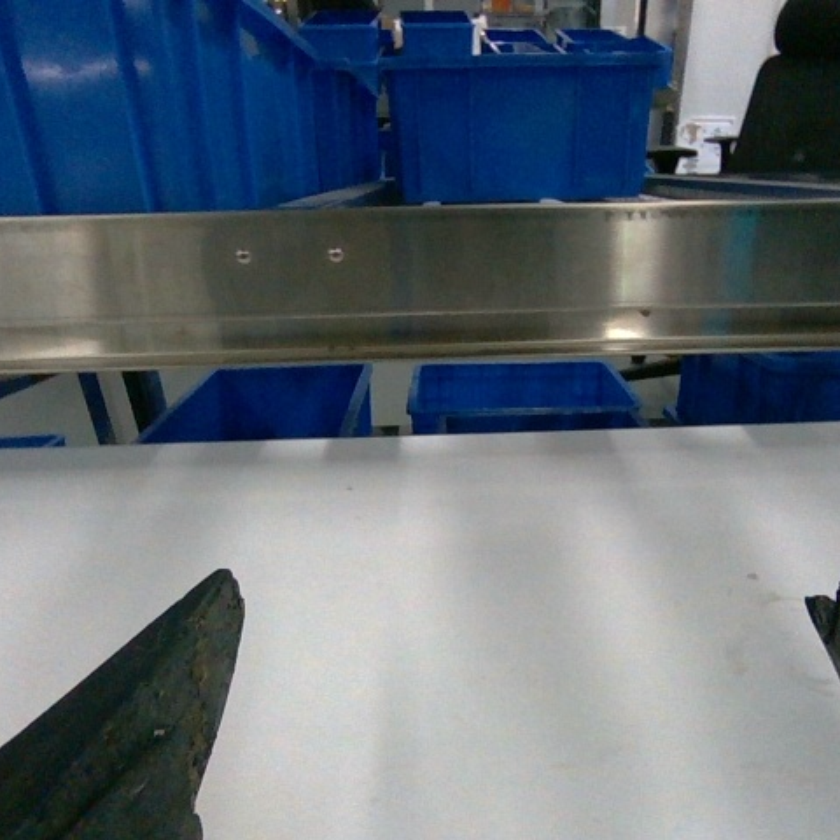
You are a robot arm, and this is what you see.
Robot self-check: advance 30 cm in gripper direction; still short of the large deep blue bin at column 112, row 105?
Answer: Yes
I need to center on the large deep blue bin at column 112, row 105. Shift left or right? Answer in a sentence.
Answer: Aligning the TCP with the large deep blue bin at column 112, row 105 requires a shift to the left.
